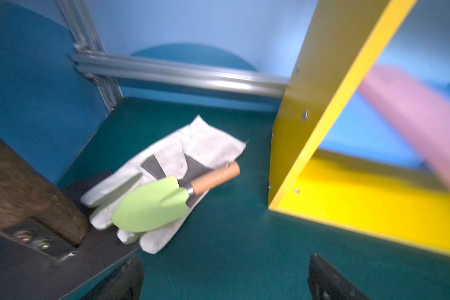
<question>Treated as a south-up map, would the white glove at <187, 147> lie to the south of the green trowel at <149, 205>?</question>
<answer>yes</answer>
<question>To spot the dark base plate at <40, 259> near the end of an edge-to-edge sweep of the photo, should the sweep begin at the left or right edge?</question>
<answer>right</answer>
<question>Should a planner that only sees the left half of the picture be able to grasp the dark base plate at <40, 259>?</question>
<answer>yes</answer>
